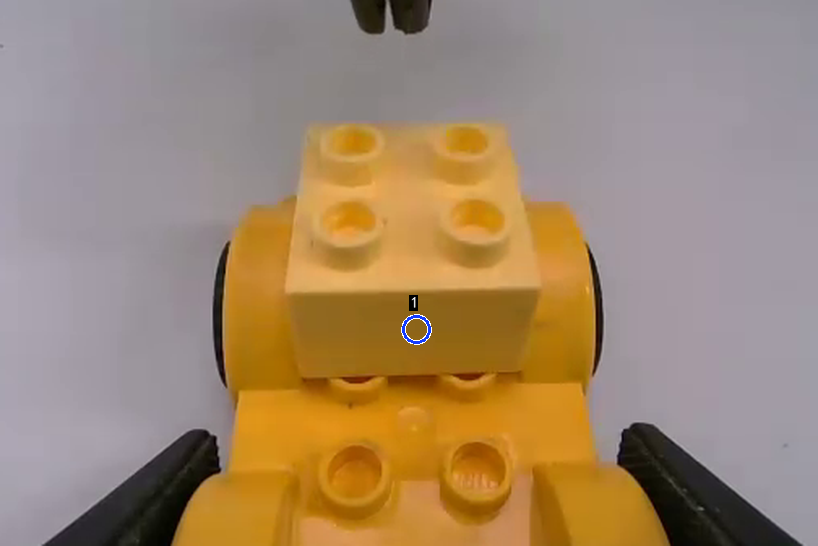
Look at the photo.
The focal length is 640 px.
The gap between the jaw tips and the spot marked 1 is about 2.4 cm.
